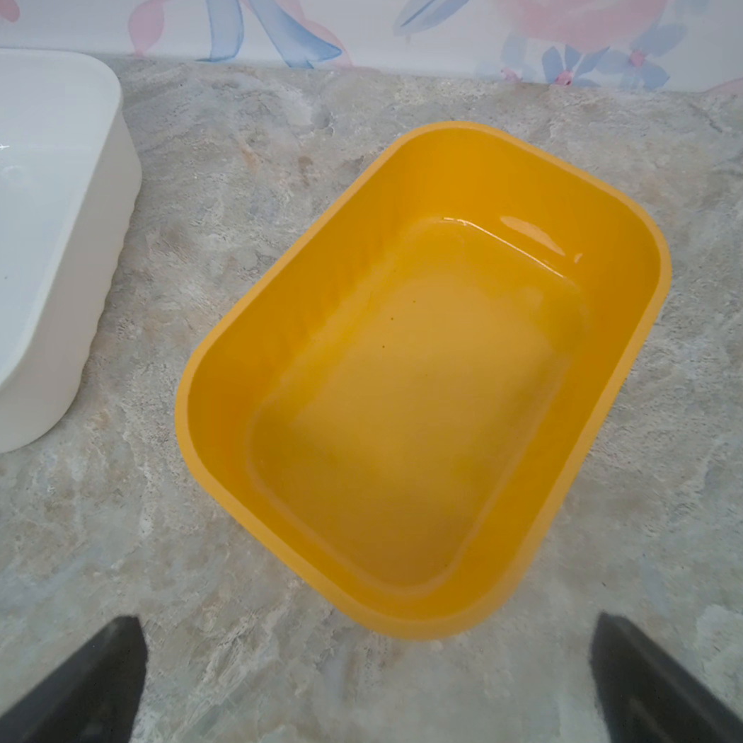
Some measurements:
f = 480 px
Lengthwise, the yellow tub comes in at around 24cm.
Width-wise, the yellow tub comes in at 16cm.
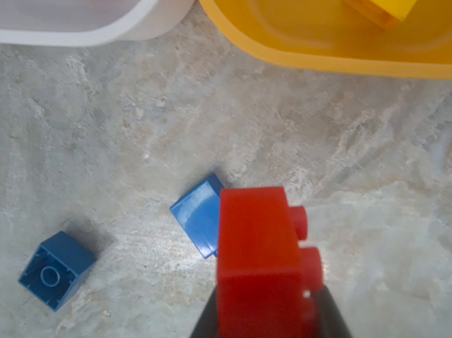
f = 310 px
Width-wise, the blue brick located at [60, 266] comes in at 4cm.
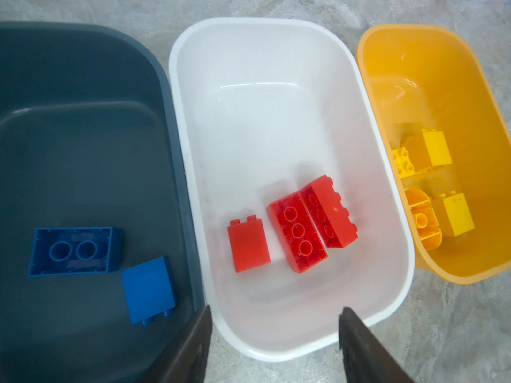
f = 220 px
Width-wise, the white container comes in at 16cm.
